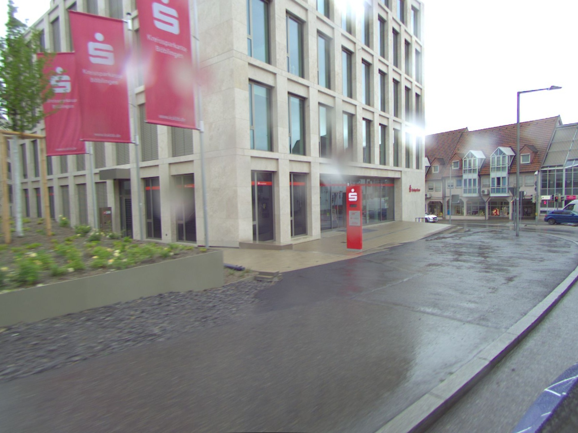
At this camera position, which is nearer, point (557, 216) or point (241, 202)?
point (241, 202)

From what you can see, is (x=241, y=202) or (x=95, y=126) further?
(x=241, y=202)

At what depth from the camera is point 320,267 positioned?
8.74m

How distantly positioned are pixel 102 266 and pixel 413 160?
3060 centimetres

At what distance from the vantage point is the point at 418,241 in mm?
16938

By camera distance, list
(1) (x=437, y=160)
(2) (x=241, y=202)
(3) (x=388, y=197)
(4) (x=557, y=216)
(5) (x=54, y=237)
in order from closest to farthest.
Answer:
(5) (x=54, y=237) < (2) (x=241, y=202) < (3) (x=388, y=197) < (4) (x=557, y=216) < (1) (x=437, y=160)

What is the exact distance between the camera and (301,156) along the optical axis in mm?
17970

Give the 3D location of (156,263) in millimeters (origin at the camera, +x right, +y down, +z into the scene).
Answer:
(-2059, 704, 5448)

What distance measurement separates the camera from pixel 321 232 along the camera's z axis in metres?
21.9

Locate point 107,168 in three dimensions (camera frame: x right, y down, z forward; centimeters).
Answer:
(-991, -250, 1902)

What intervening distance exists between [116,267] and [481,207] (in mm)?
60660

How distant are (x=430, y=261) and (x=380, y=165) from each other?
1673 centimetres

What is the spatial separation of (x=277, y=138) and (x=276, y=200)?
9.20ft

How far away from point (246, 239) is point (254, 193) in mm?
2096

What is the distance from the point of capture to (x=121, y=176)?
1874cm

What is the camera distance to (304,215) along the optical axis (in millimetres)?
18936

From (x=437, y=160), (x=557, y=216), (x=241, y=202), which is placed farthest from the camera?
(x=437, y=160)

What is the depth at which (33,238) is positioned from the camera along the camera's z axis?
6.94 meters

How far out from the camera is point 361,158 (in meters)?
23.5

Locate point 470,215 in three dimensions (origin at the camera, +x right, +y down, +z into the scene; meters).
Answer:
(27.37, -0.20, 55.92)

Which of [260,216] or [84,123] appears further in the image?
[260,216]

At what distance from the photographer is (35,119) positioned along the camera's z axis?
7.18 m

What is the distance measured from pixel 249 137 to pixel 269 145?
183cm
